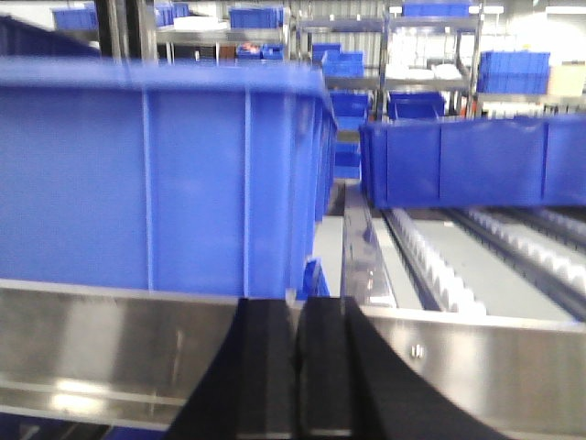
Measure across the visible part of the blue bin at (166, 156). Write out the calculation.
Real size ≈ 14.8 cm
Opposite edges: (164, 290), (168, 66)
Size in the image = √((168 - 164)² + (290 - 66)²) = 224 px
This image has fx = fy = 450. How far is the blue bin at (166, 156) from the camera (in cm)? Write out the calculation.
Depth = focal length · real size / size in the image = 450 · 14.8 / 224 = 29.7 cm
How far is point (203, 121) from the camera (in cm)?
28.4
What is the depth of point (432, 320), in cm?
28.3
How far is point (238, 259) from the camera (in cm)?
30.4
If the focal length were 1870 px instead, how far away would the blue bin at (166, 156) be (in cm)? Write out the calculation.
Depth = focal length · real size / size in the image = 1870 · 14.8 / 224 = 123.6 cm
